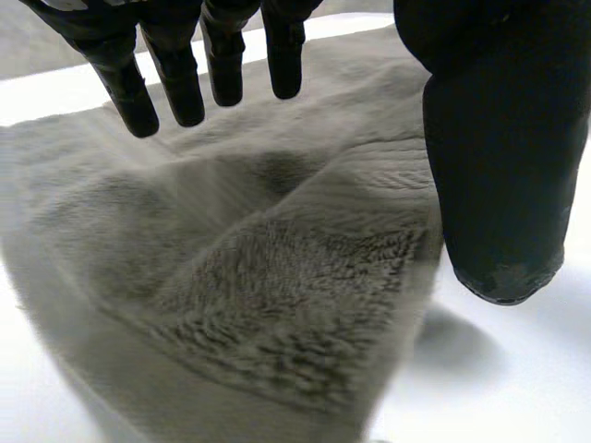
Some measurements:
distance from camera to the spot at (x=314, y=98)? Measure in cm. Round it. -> 28 centimetres.
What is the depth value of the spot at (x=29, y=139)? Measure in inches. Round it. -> 11 inches.
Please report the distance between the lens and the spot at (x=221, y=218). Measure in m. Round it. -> 0.17 metres.
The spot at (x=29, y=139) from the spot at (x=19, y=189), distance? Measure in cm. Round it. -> 9 centimetres.
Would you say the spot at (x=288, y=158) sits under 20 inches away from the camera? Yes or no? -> Yes.
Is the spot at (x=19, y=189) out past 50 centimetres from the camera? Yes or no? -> No.
